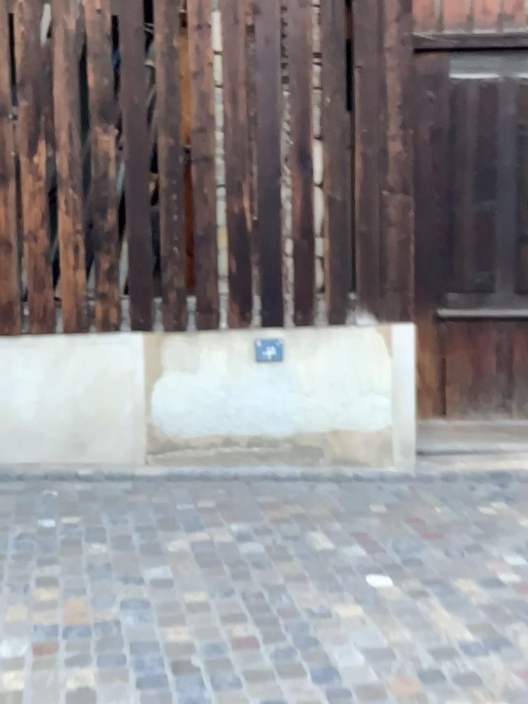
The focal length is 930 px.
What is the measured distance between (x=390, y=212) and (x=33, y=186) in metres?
1.86

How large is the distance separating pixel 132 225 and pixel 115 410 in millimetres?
969

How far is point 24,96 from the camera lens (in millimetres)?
4583

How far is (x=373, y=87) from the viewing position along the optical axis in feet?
15.6

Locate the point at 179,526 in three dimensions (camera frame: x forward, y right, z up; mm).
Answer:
(4076, -367, -757)

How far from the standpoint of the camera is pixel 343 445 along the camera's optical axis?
504 centimetres

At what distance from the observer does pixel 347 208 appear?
4872 mm

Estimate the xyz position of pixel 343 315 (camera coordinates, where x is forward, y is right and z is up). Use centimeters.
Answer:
(491, 42, 19)

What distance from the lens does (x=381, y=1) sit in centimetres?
470

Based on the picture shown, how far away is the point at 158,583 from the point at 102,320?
68.3 inches

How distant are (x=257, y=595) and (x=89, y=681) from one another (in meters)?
0.80

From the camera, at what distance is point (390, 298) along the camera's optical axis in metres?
4.91

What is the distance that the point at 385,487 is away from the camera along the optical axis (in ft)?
15.6

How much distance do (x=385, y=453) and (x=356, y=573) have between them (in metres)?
1.52

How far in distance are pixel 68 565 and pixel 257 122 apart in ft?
7.94

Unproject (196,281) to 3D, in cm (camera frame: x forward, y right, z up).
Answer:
(481, -35, 37)

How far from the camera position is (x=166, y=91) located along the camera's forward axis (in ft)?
15.3

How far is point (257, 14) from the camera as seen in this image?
4690mm
